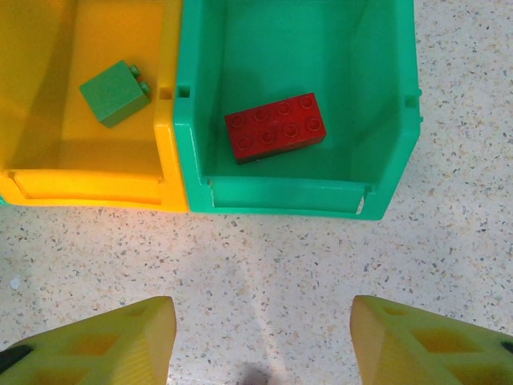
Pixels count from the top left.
width check, the red lego near [275, 128] vs 1 cm: is it wider
True or false? Answer: True.
Any idea how wide the green lego near [115, 94] is in cm? Number only. Answer: 3.9
What's your best estimate of how long the red lego near [275, 128] is in cm? Number only. Answer: 6.3
Distance of the red lego near [275, 128] from the lens in cm? Number only. Answer: 21.1
Give me the depth of the orange-yellow container near [49, 96]. Give it in cm. Number only. Answer: 22.3
